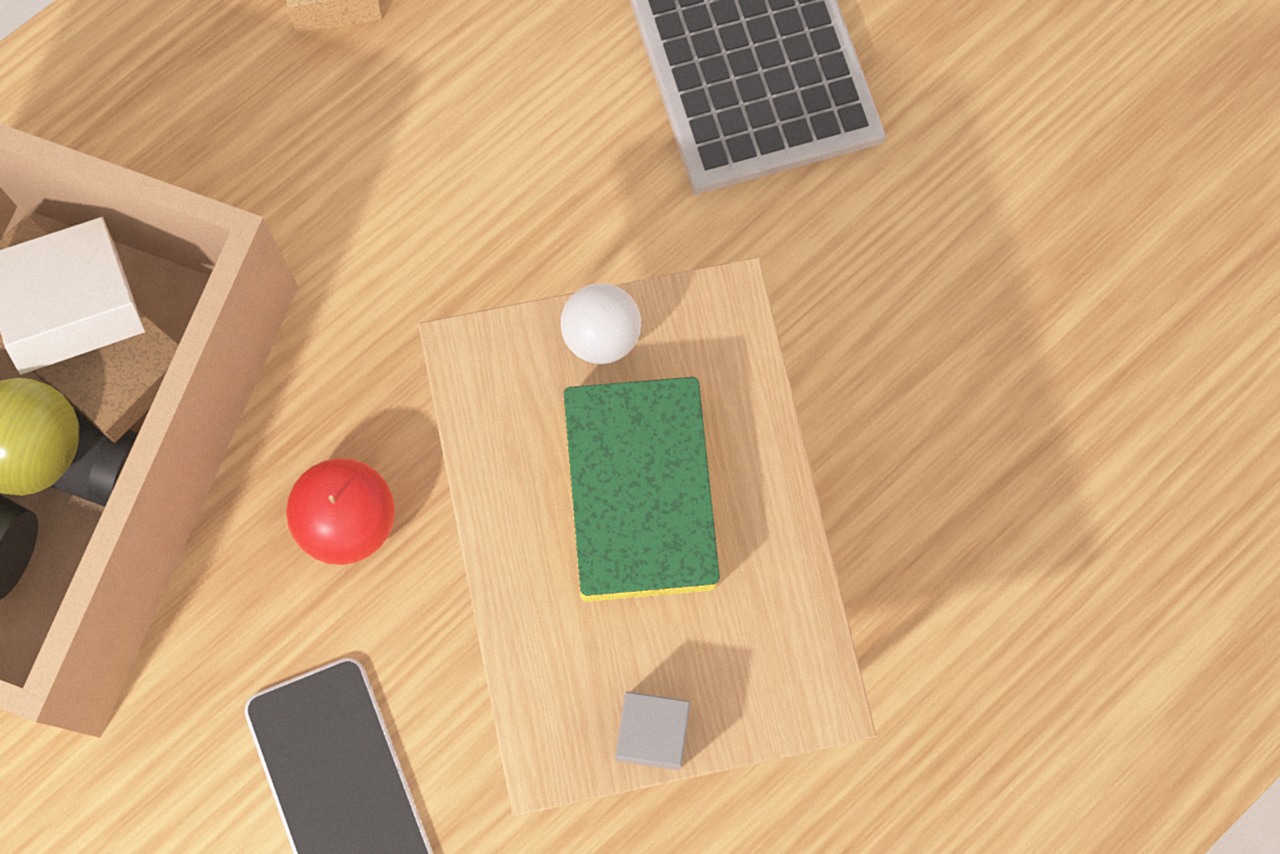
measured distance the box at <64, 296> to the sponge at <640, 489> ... 352 mm
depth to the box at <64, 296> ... 955 mm
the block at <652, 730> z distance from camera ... 836 mm
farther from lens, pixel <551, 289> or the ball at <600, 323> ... pixel <551, 289>
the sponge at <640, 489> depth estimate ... 872 mm
